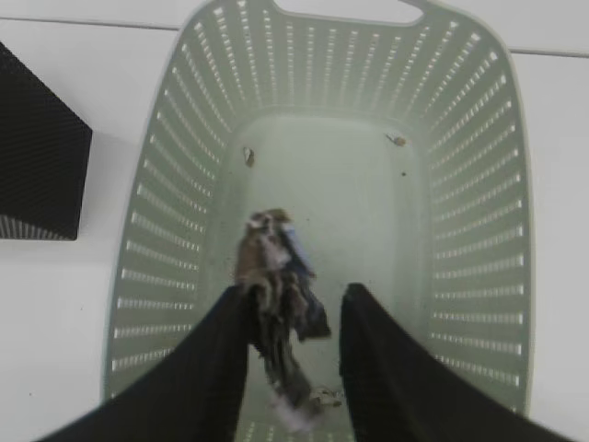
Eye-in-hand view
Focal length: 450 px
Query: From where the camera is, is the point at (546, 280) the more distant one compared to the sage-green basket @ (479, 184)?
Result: Yes
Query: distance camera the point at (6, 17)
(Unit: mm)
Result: The point at (6, 17) sits 304 millimetres from the camera.
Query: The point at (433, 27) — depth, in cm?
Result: The point at (433, 27) sits 20.7 centimetres from the camera.
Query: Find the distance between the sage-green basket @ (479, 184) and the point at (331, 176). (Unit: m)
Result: Measured point to point, the sage-green basket @ (479, 184) and the point at (331, 176) are 0.087 metres apart.
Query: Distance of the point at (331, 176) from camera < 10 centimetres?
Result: No
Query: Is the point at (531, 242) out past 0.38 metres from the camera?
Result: No
